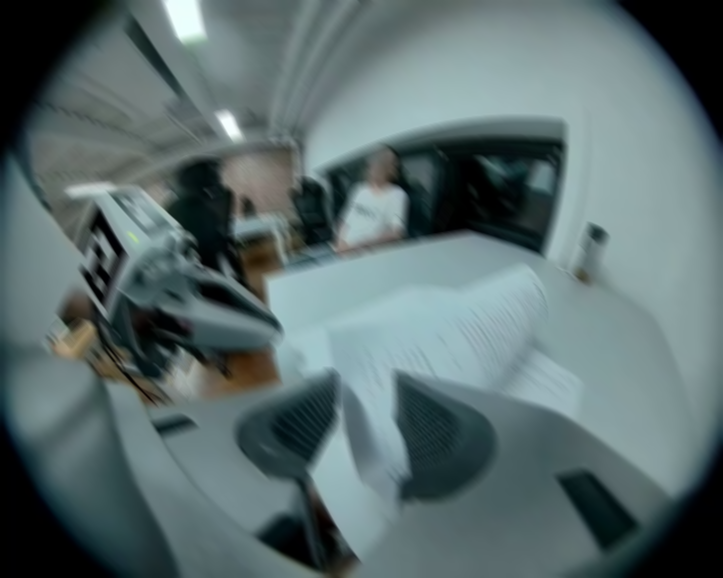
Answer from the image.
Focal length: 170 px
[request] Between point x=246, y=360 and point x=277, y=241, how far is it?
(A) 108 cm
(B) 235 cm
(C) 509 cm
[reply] (A)
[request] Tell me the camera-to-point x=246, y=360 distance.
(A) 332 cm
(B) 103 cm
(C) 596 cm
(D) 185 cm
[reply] (B)
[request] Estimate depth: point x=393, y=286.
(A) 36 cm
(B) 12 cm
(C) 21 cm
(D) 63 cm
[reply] (A)
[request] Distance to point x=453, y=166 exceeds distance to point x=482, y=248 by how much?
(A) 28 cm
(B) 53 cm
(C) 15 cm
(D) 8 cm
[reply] (B)
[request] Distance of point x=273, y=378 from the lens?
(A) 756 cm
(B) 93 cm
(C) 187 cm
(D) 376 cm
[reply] (B)
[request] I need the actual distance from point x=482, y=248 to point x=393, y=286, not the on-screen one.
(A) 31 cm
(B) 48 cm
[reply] (B)
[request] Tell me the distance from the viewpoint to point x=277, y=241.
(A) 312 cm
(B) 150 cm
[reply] (B)
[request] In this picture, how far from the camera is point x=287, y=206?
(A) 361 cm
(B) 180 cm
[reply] (A)
